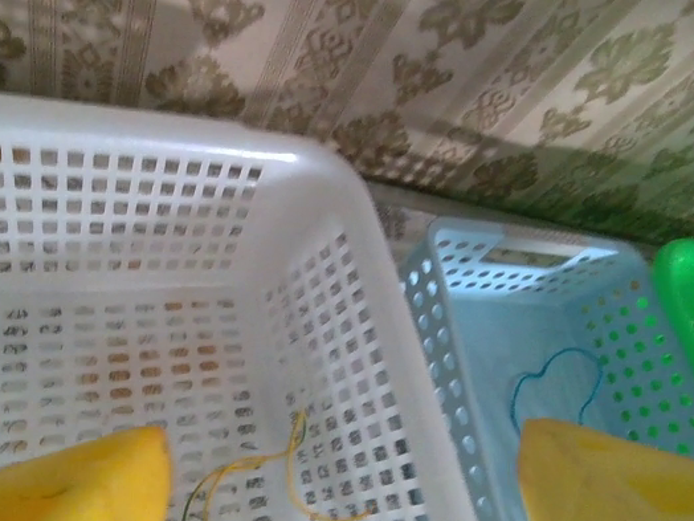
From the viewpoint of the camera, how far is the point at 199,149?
0.789ft

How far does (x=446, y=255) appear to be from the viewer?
1.128 ft

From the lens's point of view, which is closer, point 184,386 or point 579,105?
point 184,386

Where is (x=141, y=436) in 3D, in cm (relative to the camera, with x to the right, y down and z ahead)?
(-3.4, 2.9, 8.4)

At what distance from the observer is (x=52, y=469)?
73 mm

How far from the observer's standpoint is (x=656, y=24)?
352 millimetres

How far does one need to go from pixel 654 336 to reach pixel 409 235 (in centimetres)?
19.7

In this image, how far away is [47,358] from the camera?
0.26m

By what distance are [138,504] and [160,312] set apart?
0.23 meters

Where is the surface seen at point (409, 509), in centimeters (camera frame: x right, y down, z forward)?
(2.7, 10.6, 21.8)

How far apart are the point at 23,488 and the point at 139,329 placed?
0.737 feet

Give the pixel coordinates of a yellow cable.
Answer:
(289,454)

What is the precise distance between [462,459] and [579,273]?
210mm

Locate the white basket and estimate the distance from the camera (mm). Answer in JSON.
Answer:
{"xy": [303, 207], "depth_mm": 275}

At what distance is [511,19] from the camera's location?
33.6cm

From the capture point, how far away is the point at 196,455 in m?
0.27

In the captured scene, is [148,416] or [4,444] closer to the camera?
[4,444]

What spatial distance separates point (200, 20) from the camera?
31.3 cm

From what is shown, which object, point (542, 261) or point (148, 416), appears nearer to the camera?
point (148, 416)
